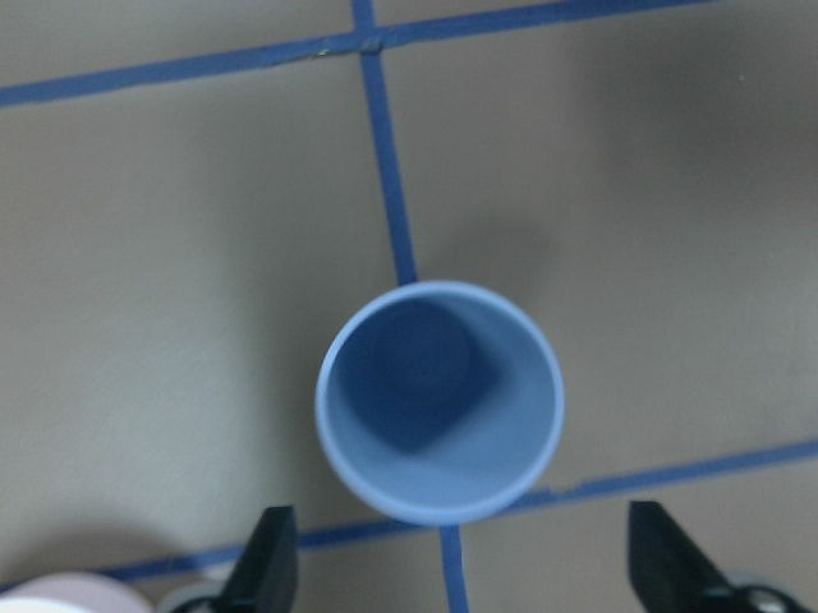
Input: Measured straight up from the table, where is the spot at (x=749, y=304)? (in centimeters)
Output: 0.0
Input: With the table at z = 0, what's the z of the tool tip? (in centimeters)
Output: 13.5
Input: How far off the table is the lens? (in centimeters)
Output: 28.9
